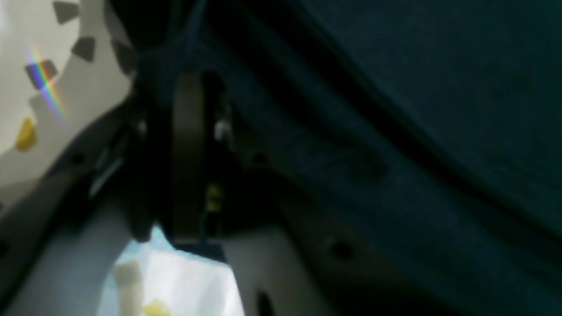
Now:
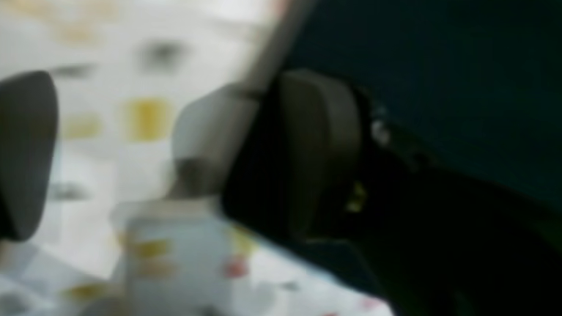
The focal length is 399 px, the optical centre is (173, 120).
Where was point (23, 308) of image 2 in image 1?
out of view
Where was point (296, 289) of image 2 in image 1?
out of view
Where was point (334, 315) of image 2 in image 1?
out of view
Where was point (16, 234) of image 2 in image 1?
on the gripper
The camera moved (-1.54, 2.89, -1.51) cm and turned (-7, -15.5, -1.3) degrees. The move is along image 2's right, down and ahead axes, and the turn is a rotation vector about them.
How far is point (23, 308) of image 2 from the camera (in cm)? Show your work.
Match in image 1: out of view, so can't triangulate
Depth ≈ 12.2 cm
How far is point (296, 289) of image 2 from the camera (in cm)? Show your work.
Match in image 1: out of view, so can't triangulate
Depth ≈ 13.7 cm
